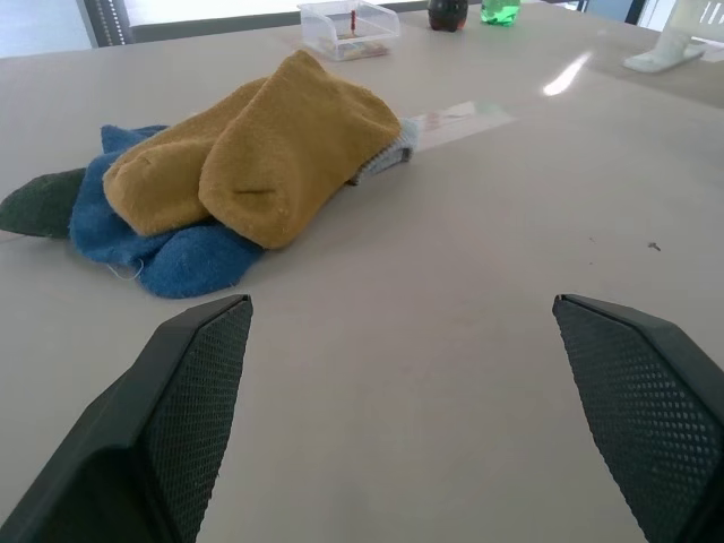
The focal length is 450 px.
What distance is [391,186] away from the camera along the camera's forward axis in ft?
1.078

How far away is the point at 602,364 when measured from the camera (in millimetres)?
85

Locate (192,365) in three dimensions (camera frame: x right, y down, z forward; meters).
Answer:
(-0.027, 0.014, 0.071)

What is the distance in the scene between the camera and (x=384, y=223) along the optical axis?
29.1 cm

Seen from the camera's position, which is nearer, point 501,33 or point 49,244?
point 49,244

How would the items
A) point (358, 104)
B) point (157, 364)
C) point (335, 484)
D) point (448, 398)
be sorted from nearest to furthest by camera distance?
point (157, 364) → point (335, 484) → point (448, 398) → point (358, 104)

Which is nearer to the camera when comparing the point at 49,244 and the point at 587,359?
the point at 587,359

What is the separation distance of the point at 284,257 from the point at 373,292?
58 mm

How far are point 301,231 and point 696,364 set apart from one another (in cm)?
22.2

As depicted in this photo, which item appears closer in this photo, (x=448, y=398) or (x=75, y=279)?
(x=448, y=398)

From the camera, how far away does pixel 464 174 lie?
342mm

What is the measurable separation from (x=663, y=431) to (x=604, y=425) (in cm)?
1.7

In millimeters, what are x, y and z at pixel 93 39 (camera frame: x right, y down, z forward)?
(-424, -374, 693)

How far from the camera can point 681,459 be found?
0.064m

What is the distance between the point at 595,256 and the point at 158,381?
0.871ft

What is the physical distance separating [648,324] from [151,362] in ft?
0.270

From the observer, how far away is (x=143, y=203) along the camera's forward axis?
236mm

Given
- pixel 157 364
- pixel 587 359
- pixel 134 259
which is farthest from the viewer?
pixel 134 259

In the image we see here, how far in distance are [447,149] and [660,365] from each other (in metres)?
0.329

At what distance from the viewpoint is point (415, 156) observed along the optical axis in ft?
1.191

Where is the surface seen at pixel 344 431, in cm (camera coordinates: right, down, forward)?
(-0.7, 6.2, 17.6)

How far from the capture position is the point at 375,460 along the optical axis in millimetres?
167

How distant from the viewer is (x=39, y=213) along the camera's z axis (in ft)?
0.779
